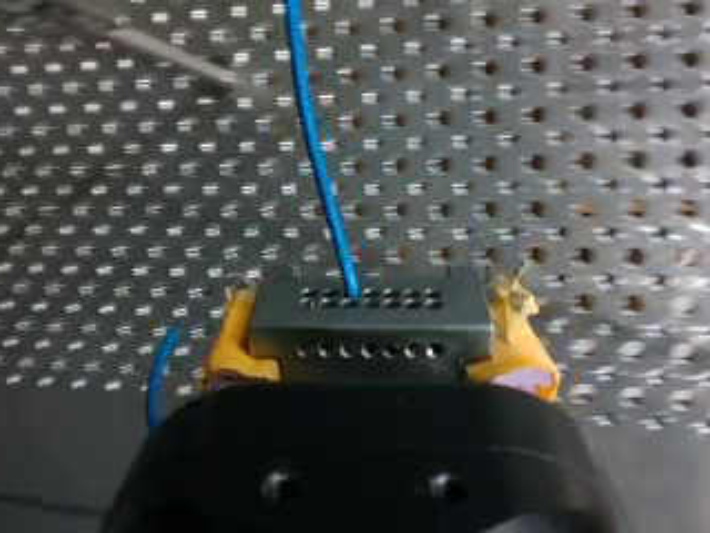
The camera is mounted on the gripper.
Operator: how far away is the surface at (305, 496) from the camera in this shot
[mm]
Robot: 72mm.
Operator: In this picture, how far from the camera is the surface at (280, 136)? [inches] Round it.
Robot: 12in.
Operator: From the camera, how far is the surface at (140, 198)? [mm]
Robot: 330mm.
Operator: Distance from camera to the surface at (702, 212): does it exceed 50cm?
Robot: No.
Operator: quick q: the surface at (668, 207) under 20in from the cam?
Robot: Yes.
